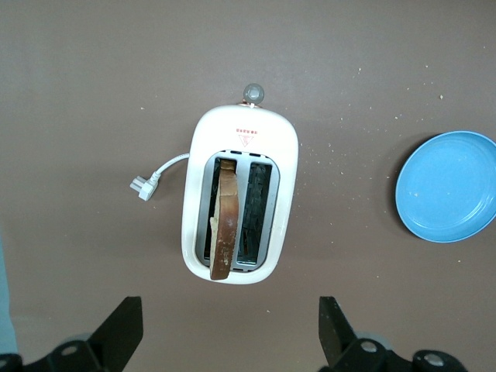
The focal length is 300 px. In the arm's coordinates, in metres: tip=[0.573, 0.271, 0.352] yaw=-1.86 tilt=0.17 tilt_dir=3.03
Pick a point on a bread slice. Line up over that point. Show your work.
Bread slice: pixel (222, 222)
Going straight down, the gripper lands at: (235, 221)
Gap right in the image ~ -0.012 m
Gap up in the image ~ 0.001 m
Image right, in the arm's axes = (cos(yaw), sin(yaw)) = (cos(-1.86), sin(-1.86)) = (-0.285, -0.958)
Image up, in the arm's axes = (-sin(yaw), cos(yaw)) = (0.958, -0.285)
Move = gap right * image right + gap up * image up = -0.012 * (-0.285, -0.958) + 0.001 * (0.958, -0.285) = (0.004, 0.011) m
Target = tip + move = (0.573, 0.271) + (0.004, 0.011) = (0.577, 0.282) m
Distance to move = sqrt(0.004**2 + 0.011**2) = 0.012 m
Lined up before the move (within 0.02 m)? 0.012 < 0.02, so yes
